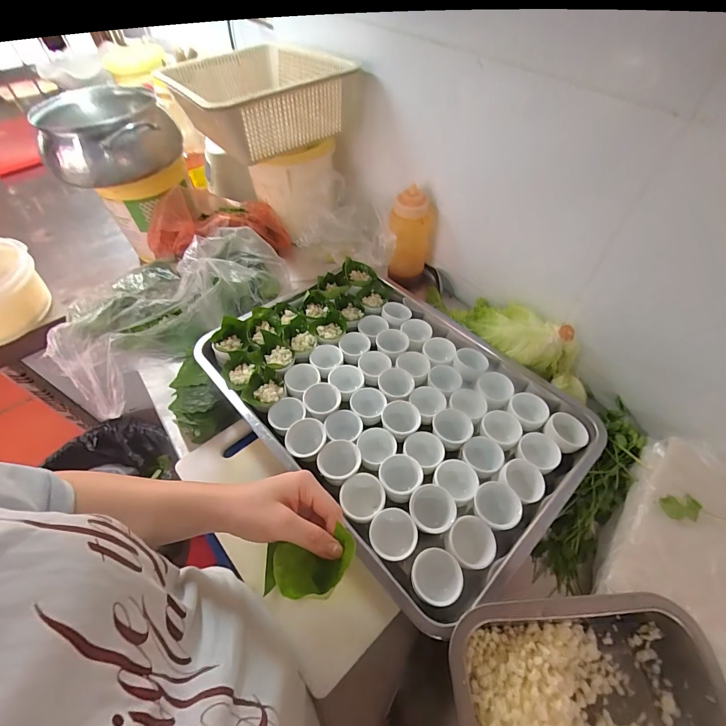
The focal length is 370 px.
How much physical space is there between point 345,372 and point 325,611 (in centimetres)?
29.3

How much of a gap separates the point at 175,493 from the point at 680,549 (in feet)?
1.651

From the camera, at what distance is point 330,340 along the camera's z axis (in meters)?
0.574

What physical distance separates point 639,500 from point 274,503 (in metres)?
0.399

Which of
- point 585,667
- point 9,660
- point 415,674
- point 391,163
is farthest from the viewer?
point 391,163

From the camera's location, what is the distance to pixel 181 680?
22.3 centimetres

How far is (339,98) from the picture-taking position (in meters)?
0.570

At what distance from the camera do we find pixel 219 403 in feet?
1.664

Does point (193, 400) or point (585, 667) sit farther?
point (193, 400)

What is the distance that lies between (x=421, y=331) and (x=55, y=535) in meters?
0.514

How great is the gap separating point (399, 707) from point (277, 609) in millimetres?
145

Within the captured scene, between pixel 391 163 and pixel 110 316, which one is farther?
pixel 391 163

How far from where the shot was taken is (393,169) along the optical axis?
756 mm

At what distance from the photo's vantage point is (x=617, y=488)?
443mm

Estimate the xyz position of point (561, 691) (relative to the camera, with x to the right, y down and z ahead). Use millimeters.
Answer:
(153, 252, 281)

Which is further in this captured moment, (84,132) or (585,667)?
(84,132)

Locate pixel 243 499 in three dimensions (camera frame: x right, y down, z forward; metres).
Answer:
(-0.099, 0.113, 0.304)

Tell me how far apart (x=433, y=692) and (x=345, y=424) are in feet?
0.931

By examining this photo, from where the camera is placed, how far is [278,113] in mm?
548

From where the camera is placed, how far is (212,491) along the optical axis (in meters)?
0.319

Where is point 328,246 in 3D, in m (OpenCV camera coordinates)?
(-0.066, -0.223, 0.702)

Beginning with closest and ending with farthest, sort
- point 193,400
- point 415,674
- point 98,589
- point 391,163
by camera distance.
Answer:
point 98,589 < point 415,674 < point 193,400 < point 391,163

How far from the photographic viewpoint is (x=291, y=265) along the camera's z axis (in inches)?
30.59
